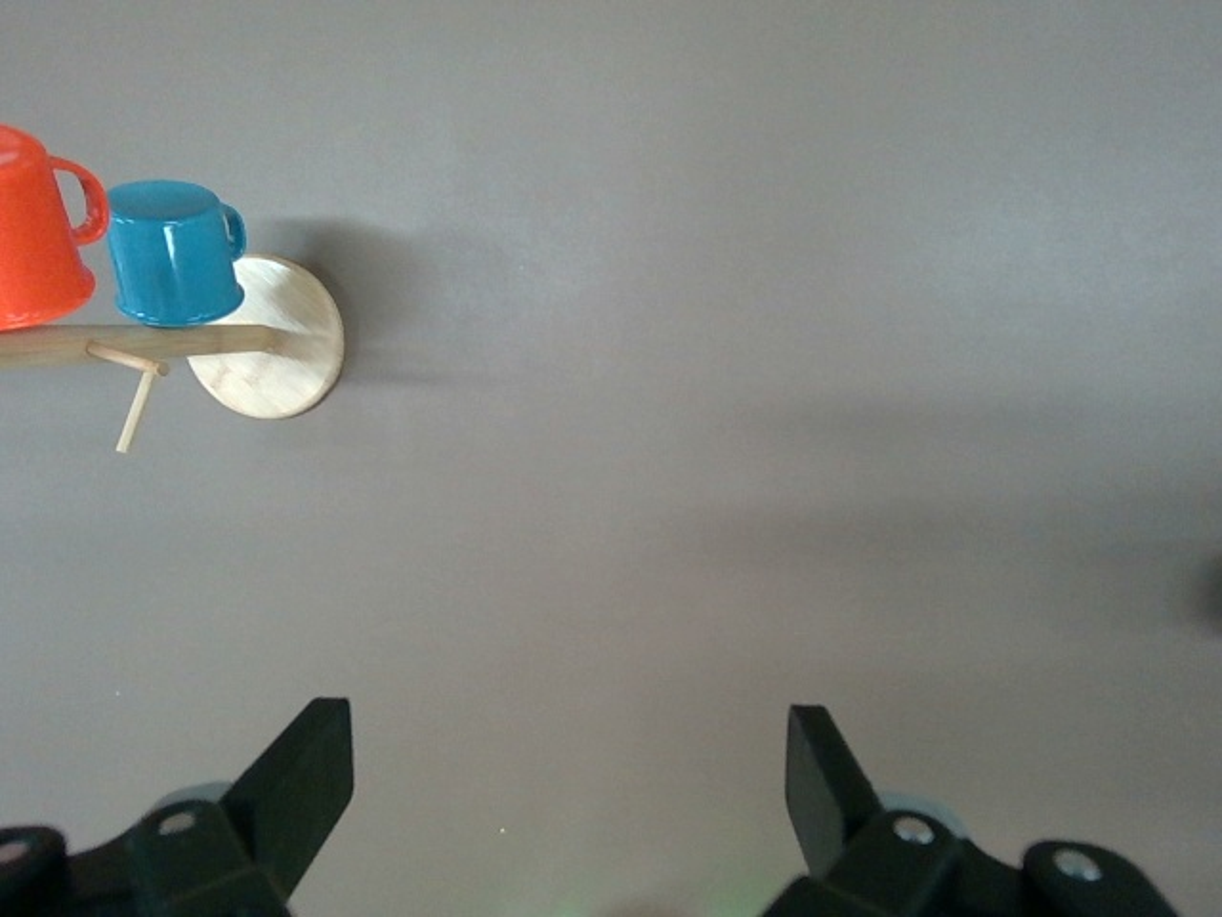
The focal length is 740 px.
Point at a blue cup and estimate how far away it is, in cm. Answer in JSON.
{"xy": [176, 239], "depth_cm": 44.4}
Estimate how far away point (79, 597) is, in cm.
66.3
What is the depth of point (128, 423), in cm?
46.0
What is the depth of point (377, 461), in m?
0.623
